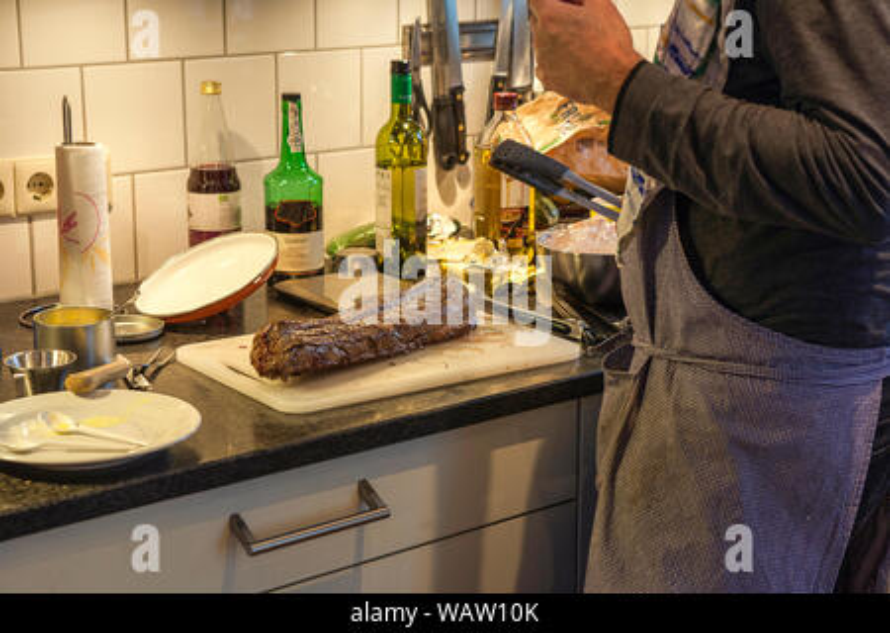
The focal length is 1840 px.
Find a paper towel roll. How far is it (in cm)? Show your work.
Location: (84, 224)
Endpoints: (80, 143), (88, 305)
Size in pixels = √((88 - 80)² + (305 - 143)²) = 162 px
Real size ≈ 22.2 cm
Distance from the camera = focal length × real size / size in pixels = 1840 × 22.2 / 162 = 252.1 cm
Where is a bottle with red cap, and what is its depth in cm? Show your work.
Location: (501, 188)
Endpoints: (497, 93), (507, 252)
Size in pixels = √((507 - 497)² + (252 - 93)²) = 159 px
Real size ≈ 25.4 cm
Distance from the camera = focal length × real size / size in pixels = 1840 × 25.4 / 159 = 293.9 cm
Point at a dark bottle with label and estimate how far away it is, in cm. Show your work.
Location: (295, 200)
Endpoints: (289, 93), (299, 275)
Size in pixels = √((299 - 289)² + (275 - 93)²) = 182 px
Real size ≈ 27.5 cm
Distance from the camera = focal length × real size / size in pixels = 1840 × 27.5 / 182 = 278.0 cm
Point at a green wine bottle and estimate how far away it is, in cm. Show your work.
Location: (402, 173)
Endpoints: (398, 60), (404, 260)
Size in pixels = √((404 - 398)² + (260 - 60)²) = 200 px
Real size ≈ 30.8 cm
Distance from the camera = focal length × real size / size in pixels = 1840 × 30.8 / 200 = 283.4 cm
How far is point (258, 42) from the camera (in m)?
2.815
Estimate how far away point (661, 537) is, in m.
2.253
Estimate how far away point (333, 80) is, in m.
2.926
